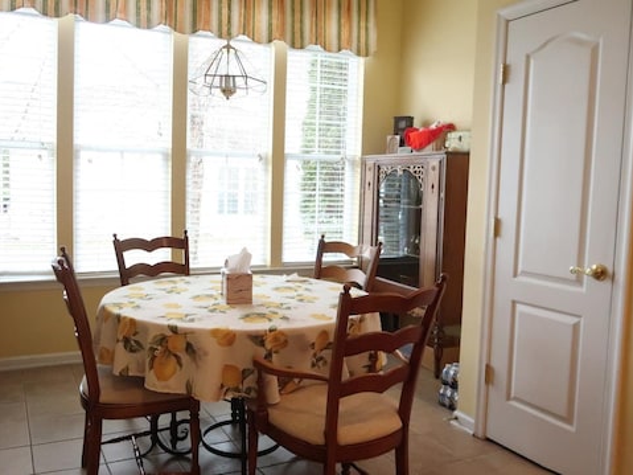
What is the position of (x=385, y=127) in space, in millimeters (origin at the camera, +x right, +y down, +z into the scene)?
(570, -917, 5043)

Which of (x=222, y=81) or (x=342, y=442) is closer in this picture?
(x=342, y=442)

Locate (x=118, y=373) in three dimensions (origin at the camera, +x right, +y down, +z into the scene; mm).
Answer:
(-763, 524, 2250)

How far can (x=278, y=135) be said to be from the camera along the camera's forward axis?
460 cm

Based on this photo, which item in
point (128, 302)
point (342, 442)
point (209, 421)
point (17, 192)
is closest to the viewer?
point (342, 442)

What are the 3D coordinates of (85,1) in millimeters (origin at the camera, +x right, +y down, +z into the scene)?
(-1502, -1529, 3782)

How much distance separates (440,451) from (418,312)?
1.40 metres

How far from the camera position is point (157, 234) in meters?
4.28

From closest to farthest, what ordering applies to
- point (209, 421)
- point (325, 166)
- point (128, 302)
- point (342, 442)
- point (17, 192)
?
point (342, 442)
point (128, 302)
point (209, 421)
point (17, 192)
point (325, 166)

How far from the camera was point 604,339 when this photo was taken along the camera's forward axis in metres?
2.56

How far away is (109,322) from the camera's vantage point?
2329 millimetres

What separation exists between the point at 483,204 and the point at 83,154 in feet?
8.63

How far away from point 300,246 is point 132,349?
2.70 meters

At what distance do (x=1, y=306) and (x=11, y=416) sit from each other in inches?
37.5

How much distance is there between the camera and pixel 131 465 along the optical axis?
2.67 m

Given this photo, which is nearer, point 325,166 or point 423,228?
point 423,228

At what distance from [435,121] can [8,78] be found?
9.96ft

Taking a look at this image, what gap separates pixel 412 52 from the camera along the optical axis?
4889 mm

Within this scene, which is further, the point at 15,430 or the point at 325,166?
the point at 325,166

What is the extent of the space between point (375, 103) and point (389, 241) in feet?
3.96

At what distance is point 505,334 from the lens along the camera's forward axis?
9.92ft

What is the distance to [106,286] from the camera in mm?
4103

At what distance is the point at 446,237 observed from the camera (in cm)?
398
